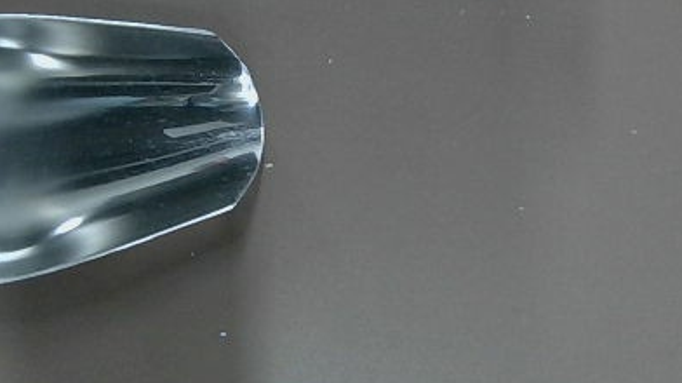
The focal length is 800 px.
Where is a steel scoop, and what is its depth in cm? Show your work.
Location: (20, 147)
Endpoints: (18, 14), (18, 279)
Size in pixels = 279 − 14 = 265 px
Real size ≈ 9.7 cm
Depth = focal length × real size ÷ size in pixels = 800 × 9.7 ÷ 265 = 29.3 cm
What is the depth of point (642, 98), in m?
0.322
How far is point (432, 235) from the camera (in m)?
0.326
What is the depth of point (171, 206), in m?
0.310
